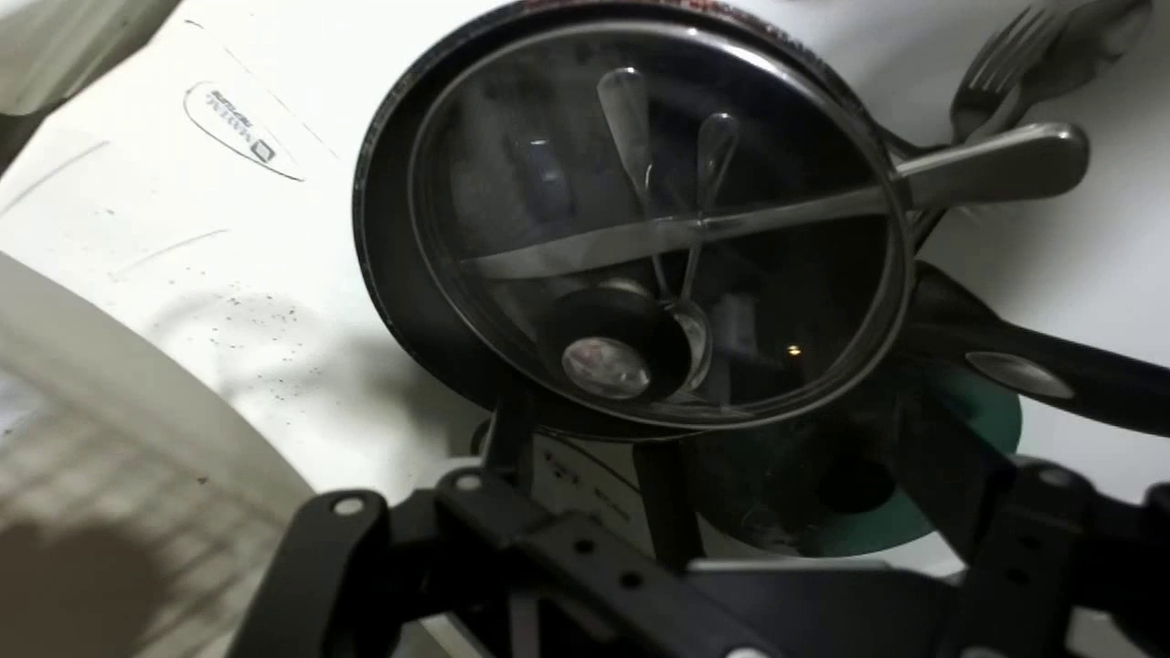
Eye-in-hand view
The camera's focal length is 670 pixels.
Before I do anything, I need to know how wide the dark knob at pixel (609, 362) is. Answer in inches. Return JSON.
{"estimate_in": 1.9}
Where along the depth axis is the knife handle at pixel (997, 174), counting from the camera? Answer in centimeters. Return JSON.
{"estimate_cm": 19.7}
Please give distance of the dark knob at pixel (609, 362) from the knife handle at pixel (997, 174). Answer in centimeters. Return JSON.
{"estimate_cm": 12.8}
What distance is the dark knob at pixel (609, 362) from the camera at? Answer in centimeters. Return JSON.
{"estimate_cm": 21.8}
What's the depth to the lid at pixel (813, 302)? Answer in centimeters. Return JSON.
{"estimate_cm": 25.2}
